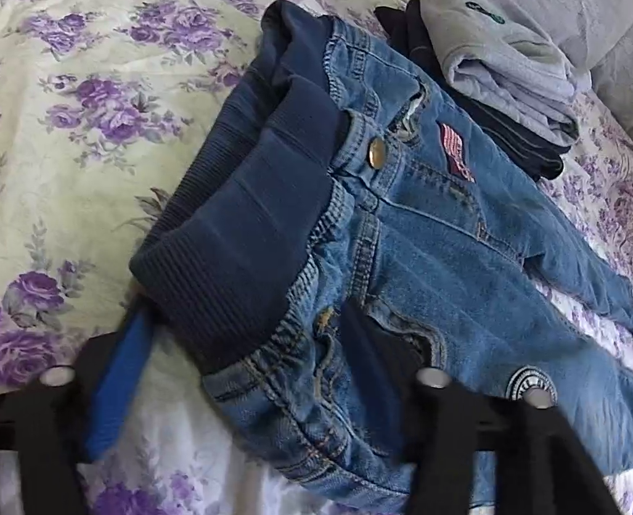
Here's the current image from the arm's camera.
From the camera, how far is point (x=179, y=512)?
A) 4 centimetres B) 8 centimetres
Answer: B
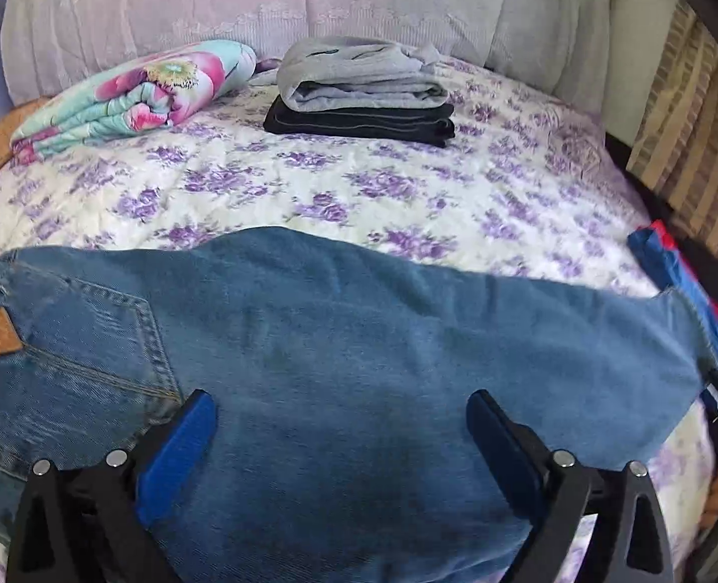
From the camera, how far is point (x=458, y=132)?
A) 55 centimetres B) 27 centimetres C) 13 centimetres
Answer: A
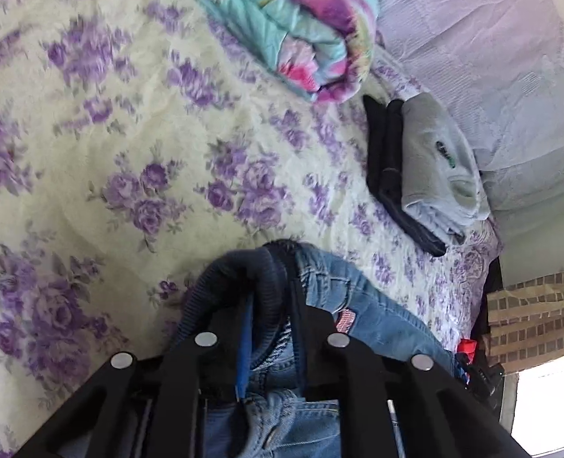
From the camera, how far is point (x=499, y=260)?
A) 92 centimetres B) 49 centimetres
Answer: A
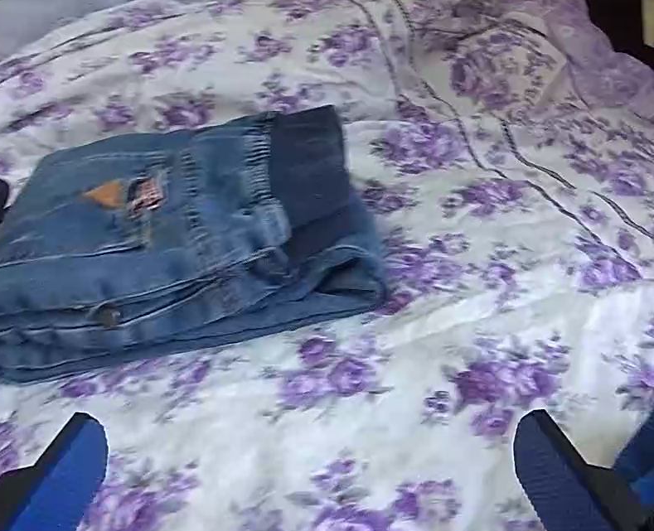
From the camera, how far is point (x=46, y=297)?
A) 11 centimetres B) 42 centimetres C) 21 centimetres D) 81 centimetres
Answer: C
